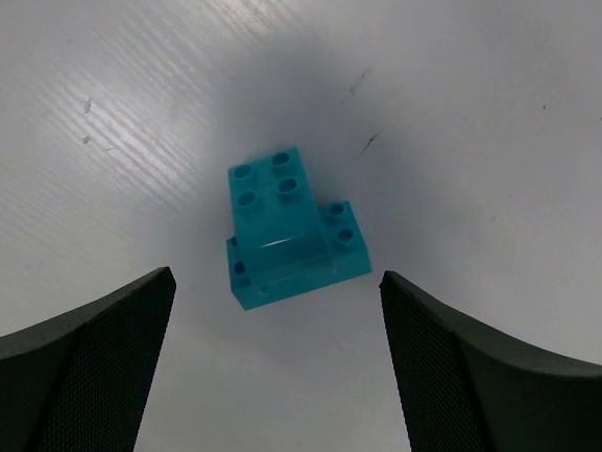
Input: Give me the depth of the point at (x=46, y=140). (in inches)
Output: 7.3 inches
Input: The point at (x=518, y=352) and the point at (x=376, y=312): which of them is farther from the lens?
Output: the point at (x=376, y=312)
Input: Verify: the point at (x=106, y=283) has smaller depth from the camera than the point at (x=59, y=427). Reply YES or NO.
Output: NO
